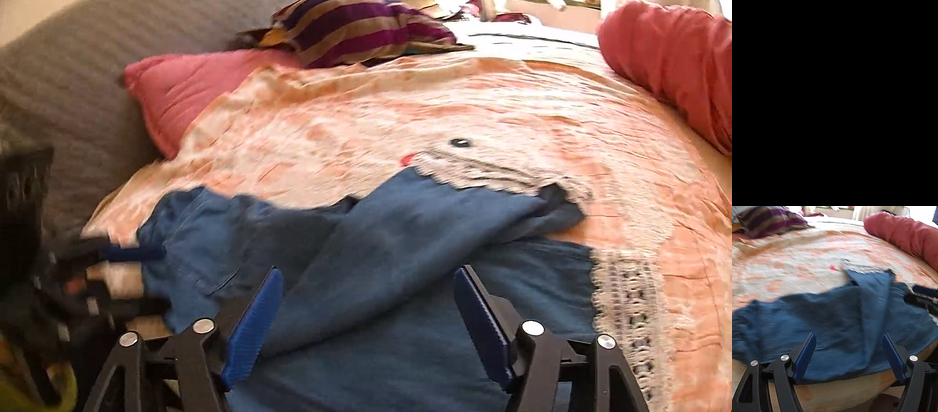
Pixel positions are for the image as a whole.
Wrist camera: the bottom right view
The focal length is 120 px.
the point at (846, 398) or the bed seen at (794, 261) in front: The point at (846, 398).
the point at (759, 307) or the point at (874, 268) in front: The point at (759, 307).
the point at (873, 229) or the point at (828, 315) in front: The point at (828, 315).
